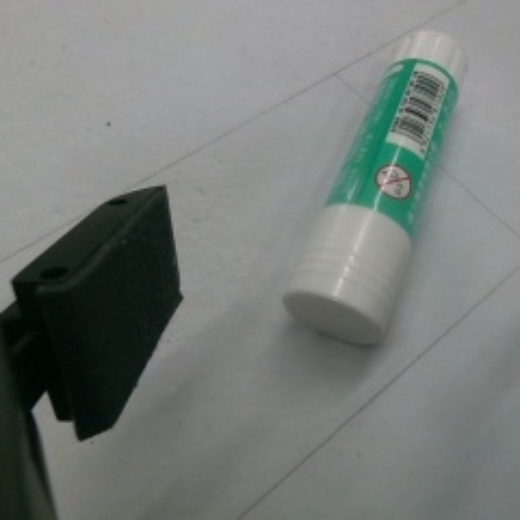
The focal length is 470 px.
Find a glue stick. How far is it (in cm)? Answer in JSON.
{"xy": [349, 271], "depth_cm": 10.8}
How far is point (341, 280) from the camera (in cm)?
10.7
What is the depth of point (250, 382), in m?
0.120
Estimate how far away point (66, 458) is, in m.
0.110
